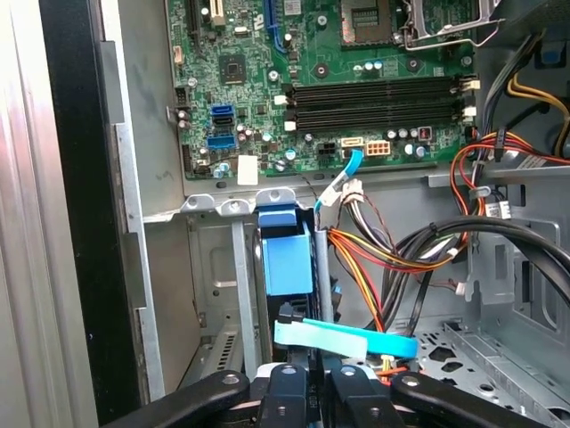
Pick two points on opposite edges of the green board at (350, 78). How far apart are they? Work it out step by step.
Real size ≈ 23.7 cm
Opposite edges: (178, 89), (471, 72)
Size in pixels = √((471 − 178)² + (89 − 72)²) = 293 px
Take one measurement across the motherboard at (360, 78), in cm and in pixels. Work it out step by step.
Real size ≈ 24.2 cm
Opposite edges: (174, 90), (472, 72)
Size in pixels = √((472 − 174)² + (90 − 72)²) = 299 px
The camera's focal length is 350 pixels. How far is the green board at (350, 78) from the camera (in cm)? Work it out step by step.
Distance = focal length × real size ÷ size in pixels = 350 × 23.7 ÷ 293 = 28.3 cm
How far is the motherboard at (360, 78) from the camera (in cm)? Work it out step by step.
Distance = focal length × real size ÷ size in pixels = 350 × 24.2 ÷ 299 = 28.3 cm
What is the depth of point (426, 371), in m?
0.25
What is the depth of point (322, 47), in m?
0.28
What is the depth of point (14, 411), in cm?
32.3
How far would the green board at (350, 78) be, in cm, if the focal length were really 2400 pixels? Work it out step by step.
Distance = focal length × real size ÷ size in pixels = 2400 × 23.7 ÷ 293 = 194.1 cm
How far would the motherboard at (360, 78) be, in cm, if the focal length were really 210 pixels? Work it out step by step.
Distance = focal length × real size ÷ size in pixels = 210 × 24.2 ÷ 299 = 17.0 cm
